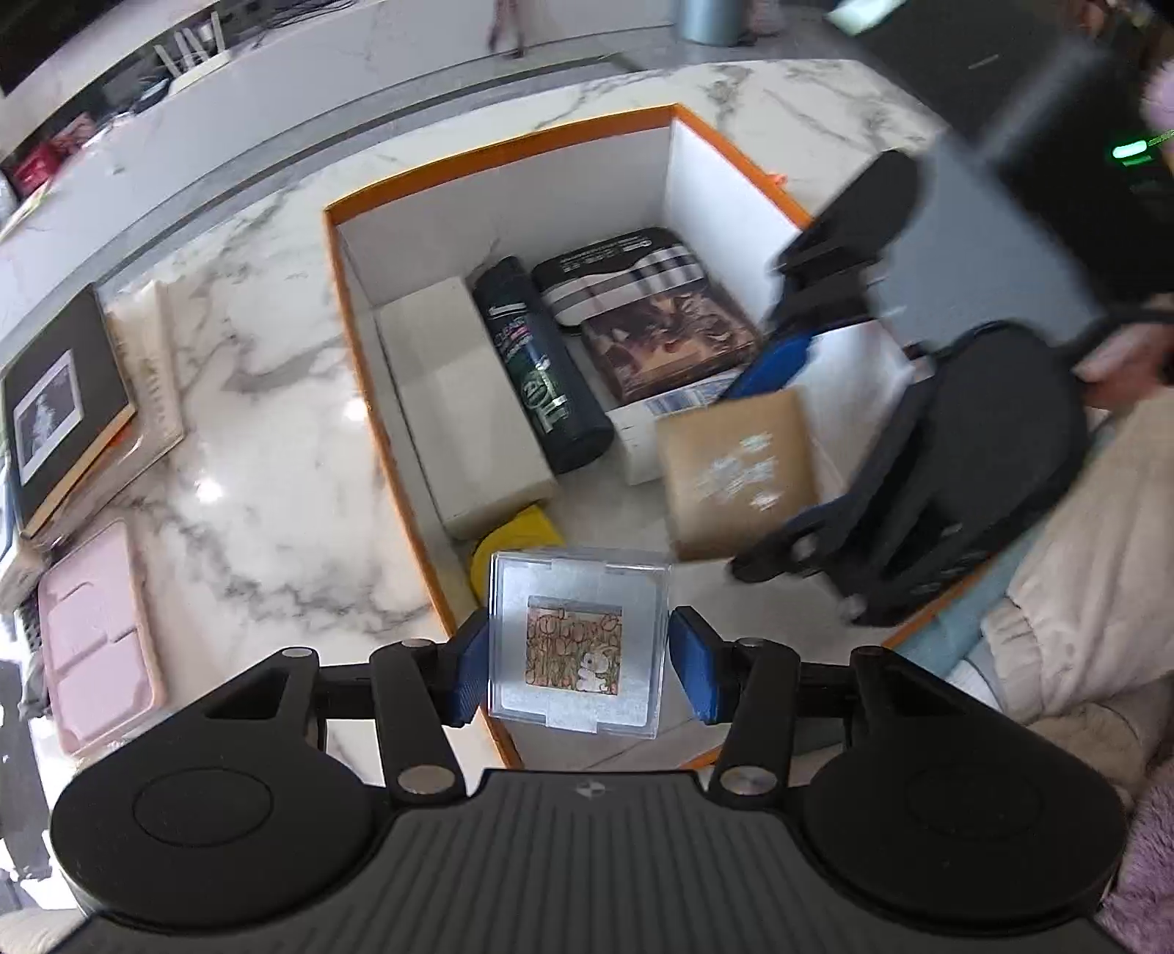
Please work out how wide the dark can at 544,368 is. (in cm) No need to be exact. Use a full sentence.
A grasp on the dark can at 544,368 requires a jaw opening of about 4 centimetres.

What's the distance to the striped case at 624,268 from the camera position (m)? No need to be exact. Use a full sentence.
The estimated depth of the striped case at 624,268 from the camera is 0.32 metres.

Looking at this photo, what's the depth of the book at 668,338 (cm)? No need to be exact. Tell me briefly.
The book at 668,338 is at a depth of 30 centimetres.

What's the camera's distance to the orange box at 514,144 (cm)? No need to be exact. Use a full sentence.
From the lens, the orange box at 514,144 is about 24 centimetres away.

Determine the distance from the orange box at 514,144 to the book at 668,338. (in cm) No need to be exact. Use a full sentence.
The vector from the orange box at 514,144 to the book at 668,338 has a length of 14 centimetres.

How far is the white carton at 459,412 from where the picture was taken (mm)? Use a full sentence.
The z-distance from the camera to the white carton at 459,412 is 275 millimetres.

